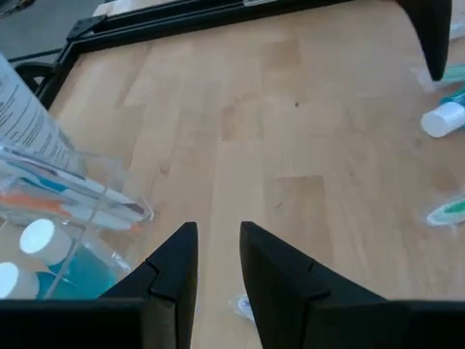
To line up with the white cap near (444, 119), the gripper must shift right.
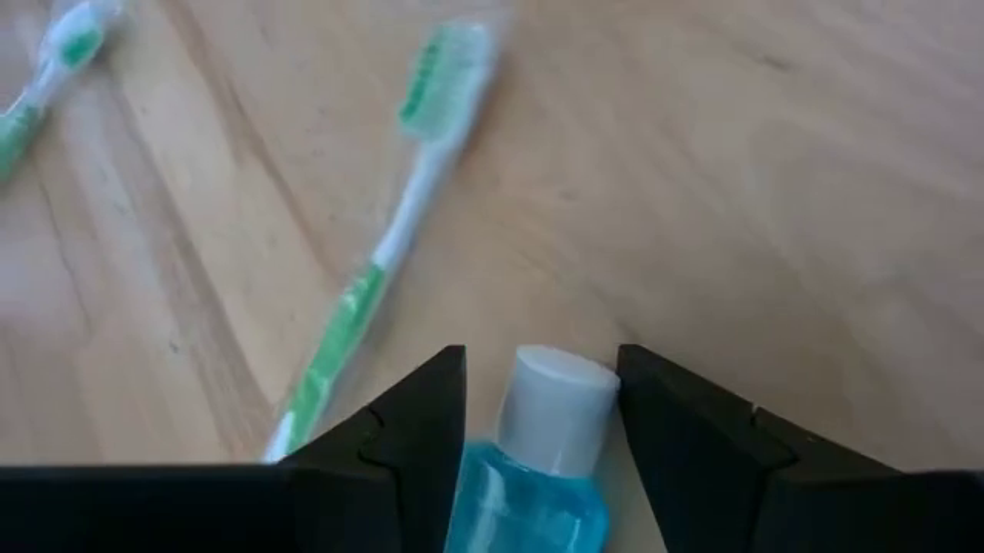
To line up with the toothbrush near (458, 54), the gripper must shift left.
